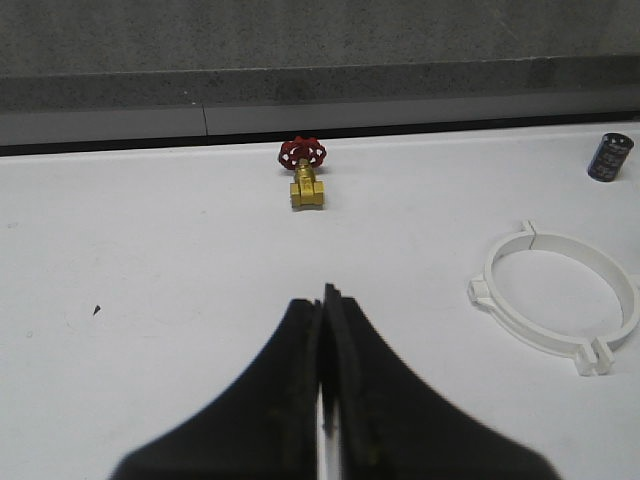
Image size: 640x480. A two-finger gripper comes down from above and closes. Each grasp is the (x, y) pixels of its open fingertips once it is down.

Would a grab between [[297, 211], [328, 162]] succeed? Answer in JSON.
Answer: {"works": true}

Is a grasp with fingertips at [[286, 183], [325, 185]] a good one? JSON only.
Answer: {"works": true}

